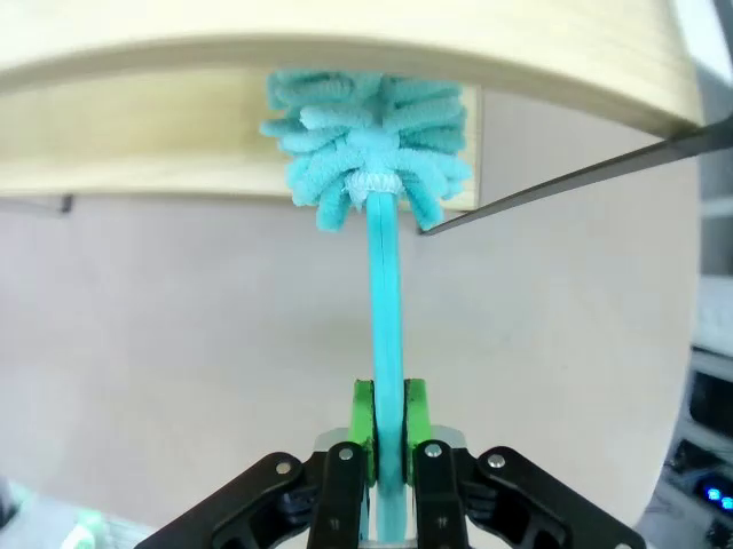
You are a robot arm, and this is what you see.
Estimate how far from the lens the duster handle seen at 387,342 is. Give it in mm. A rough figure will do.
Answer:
About 126 millimetres.
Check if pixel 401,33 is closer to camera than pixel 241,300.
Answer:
Yep.
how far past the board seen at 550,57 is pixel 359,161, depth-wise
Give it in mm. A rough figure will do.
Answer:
About 64 millimetres.
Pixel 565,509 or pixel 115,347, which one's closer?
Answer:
Pixel 565,509.
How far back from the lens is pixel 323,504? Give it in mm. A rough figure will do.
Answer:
About 83 millimetres.
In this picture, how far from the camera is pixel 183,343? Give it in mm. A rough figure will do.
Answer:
About 424 millimetres.
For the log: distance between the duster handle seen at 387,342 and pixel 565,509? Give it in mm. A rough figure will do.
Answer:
About 71 millimetres.
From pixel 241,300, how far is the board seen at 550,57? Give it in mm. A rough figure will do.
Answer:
About 388 millimetres.
